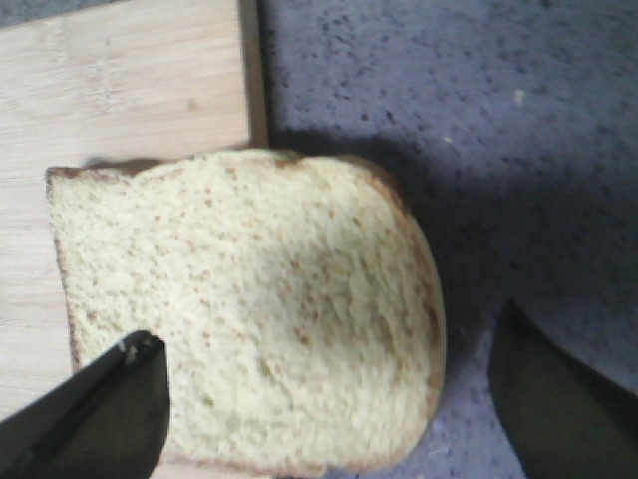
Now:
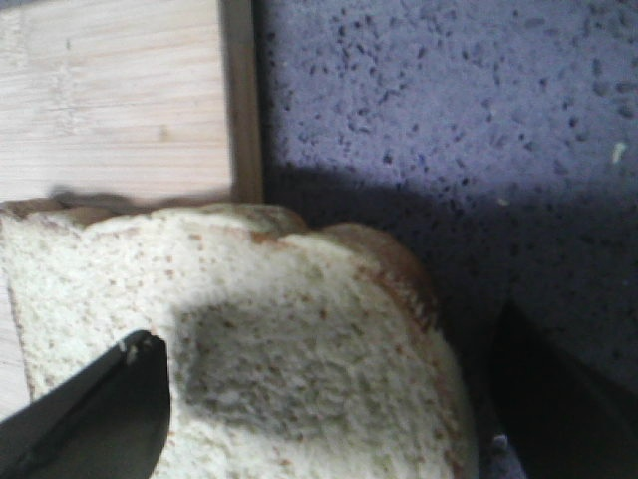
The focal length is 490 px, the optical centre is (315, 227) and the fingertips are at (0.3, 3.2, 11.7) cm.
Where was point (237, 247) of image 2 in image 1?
[264, 173]
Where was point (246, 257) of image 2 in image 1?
[272, 180]
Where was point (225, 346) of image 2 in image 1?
[255, 254]
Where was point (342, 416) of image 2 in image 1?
[348, 291]
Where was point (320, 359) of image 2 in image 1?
[330, 250]
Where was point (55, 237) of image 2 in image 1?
[105, 187]
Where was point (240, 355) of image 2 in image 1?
[267, 258]
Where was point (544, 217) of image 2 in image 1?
[477, 147]
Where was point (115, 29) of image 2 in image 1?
[149, 28]
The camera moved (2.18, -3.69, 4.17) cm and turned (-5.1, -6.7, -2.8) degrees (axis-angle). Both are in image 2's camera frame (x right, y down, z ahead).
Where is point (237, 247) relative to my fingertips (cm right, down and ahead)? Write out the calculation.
In image 1: (264, 173)
Lens distortion: small
With the camera's turn undone = (264, 173) rotated by (5.1, 6.7, 2.8) degrees = (325, 128)
Disparity in y = 128 - 247 = -119 px
Pixels from centre = 128 - 227 = -99 px
Depth = (focal length * move down - pixels from centre * move ahead) / disparity = (490 * (-3.69) - (-99) * 4.17) / (-119) = (-1808.1 - (-412.83)) / (-119) = -1395.27 / (-119) = 11.7 cm
Right of the camera = (x - centre x) * depth / focal length = (237 - 315) * 11.7 / 490 = -1.9 cm
Down from the camera = (y - centre y) * depth / focal length = (247 - 227) * 11.7 / 490 = 0.5 cm
From the fingertips = (right, down, depth) - fingertips = (-1.9, 0.5, 11.7) - (0.3, 3.2, 11.7) = (-2.2, -2.7, 0.0) cm
Is that point where the fingertips would close? no
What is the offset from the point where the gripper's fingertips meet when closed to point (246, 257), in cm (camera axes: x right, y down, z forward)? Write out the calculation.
In image 1: (272, 180)
Lens distortion: small
With the camera's turn undone = (272, 180) rotated by (5.1, 6.7, 2.8) degrees = (333, 135)
Disparity in y = 135 - 257 = -122 px
Pixels from centre = 135 - 227 = -92 px
Depth = (focal length * move down - pixels from centre * move ahead) / disparity = (490 * (-3.69) - (-92) * 4.17) / (-122) = (-1808.1 - (-383.64)) / (-122) = -1424.46 / (-122) = 11.7 cm
Right of the camera = (x - centre x) * depth / focal length = (246 - 315) * 11.7 / 490 = -1.6 cm
Down from the camera = (y - centre y) * depth / focal length = (257 - 227) * 11.7 / 490 = 0.7 cm
From the fingertips = (right, down, depth) - fingertips = (-1.6, 0.7, 11.7) - (0.3, 3.2, 11.7) = (-1.9, -2.5, 0.0) cm
Is that point where the fingertips would close? no
